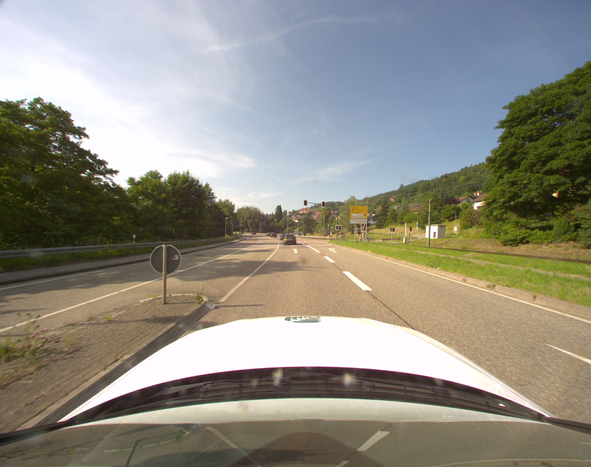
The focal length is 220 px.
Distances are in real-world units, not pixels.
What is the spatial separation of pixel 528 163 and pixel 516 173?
1859mm

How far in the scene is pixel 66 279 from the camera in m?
7.94

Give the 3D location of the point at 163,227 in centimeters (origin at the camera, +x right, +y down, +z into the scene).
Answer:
(-1616, -51, 2623)

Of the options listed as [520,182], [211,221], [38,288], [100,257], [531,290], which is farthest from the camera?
[211,221]

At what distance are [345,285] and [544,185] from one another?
92.2 feet

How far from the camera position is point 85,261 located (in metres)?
11.5

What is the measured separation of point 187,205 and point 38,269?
2350cm

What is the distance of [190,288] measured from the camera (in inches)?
245

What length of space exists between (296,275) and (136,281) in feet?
17.5

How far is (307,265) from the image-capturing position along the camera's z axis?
10468 mm

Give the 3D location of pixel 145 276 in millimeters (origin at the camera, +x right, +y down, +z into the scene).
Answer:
(-5675, 1620, 8140)

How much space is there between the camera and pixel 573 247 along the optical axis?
20588 mm

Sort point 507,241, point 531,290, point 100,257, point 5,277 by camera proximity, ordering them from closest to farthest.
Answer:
point 531,290, point 5,277, point 100,257, point 507,241

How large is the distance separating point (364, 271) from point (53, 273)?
12.2 meters

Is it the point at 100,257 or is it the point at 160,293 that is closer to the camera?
the point at 160,293

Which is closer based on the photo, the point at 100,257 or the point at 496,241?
the point at 100,257

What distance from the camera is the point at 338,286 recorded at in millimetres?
6258

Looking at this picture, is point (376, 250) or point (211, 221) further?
point (211, 221)

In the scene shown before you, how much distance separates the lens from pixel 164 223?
82.2ft

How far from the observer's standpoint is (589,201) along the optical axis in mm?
19921

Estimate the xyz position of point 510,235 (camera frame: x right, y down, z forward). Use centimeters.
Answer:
(2477, 34, 2597)

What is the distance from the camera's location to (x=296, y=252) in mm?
17821

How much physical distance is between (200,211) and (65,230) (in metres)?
19.1
